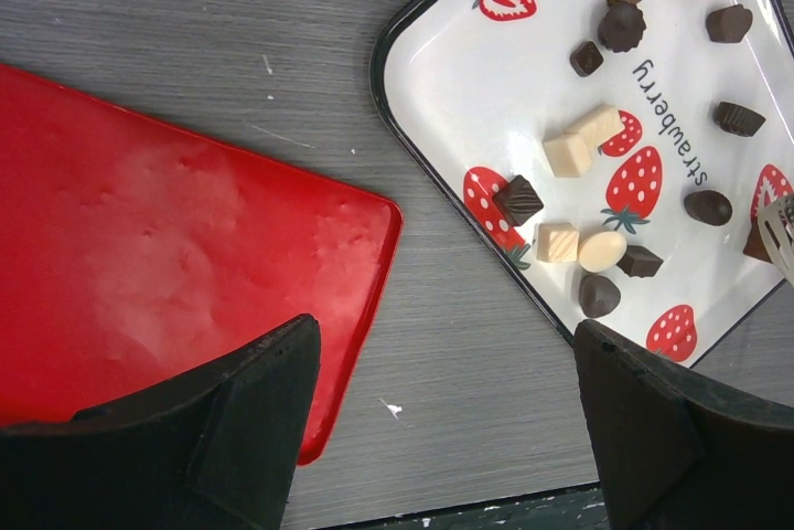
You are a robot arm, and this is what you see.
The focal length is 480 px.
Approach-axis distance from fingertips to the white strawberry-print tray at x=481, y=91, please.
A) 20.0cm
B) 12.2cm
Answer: A
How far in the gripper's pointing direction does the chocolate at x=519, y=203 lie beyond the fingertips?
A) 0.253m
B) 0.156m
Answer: B
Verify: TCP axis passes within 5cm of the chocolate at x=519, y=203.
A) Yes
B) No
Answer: B
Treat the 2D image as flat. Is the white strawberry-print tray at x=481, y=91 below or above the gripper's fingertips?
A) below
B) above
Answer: B
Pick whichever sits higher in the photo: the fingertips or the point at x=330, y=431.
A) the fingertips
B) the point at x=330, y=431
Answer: A
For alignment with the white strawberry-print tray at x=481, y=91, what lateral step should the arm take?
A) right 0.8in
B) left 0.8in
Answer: A
